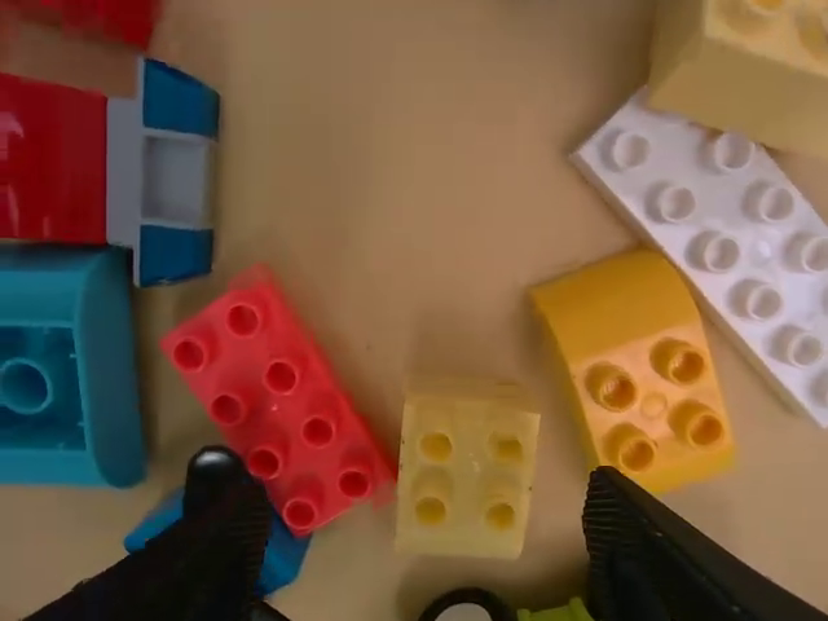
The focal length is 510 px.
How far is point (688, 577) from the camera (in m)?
0.059
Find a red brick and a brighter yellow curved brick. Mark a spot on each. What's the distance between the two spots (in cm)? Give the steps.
Red brick: pixel (278, 403), depth: about 12.8 cm
Brighter yellow curved brick: pixel (637, 369), depth: about 11.8 cm
Gap in the image plane: about 8.7 cm
Depth gap = 12.8 - 11.8 = 1.0 cm
Total distance = sqrt(gap in the image plane^2 + depth gap^2) = sqrt(8.7^2 + 1.0^2) = 8.8 cm
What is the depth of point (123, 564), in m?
0.061
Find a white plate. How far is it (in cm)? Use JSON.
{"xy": [718, 238], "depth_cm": 12.0}
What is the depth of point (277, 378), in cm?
12.6
